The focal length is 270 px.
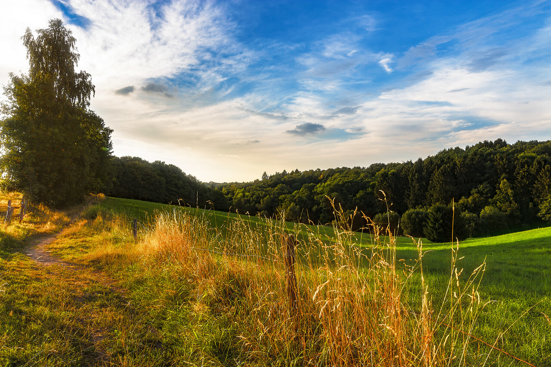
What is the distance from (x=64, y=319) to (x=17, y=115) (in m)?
20.5

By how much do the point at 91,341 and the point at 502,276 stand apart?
29.6 feet

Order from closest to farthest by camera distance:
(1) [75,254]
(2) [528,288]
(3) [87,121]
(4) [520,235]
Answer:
(2) [528,288]
(1) [75,254]
(4) [520,235]
(3) [87,121]

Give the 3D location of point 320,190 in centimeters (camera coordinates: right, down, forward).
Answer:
(961, 146, 5762)

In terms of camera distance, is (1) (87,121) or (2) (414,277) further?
(1) (87,121)

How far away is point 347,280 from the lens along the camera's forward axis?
2609 millimetres

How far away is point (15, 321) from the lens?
12.2ft

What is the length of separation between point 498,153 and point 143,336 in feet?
184

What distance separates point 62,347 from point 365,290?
3.56 m

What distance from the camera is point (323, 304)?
9.55ft

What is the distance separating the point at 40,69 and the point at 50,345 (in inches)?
982

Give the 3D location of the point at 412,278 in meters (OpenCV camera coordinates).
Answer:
(3.27, 2.26, 6.50)

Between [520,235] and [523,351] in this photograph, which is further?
[520,235]

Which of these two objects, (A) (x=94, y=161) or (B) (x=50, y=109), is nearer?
(B) (x=50, y=109)

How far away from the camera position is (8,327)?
3.51 meters

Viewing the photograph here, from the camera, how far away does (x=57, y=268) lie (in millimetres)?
6746

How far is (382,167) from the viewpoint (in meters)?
63.2

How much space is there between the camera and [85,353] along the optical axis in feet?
10.6

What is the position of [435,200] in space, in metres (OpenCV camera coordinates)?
(26.34, 2.83, 44.75)

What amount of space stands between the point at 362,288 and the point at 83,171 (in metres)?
24.1

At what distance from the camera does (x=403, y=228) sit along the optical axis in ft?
112

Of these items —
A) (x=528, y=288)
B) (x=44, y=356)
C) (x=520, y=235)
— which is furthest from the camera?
(x=520, y=235)

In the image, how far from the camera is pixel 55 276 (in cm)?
604
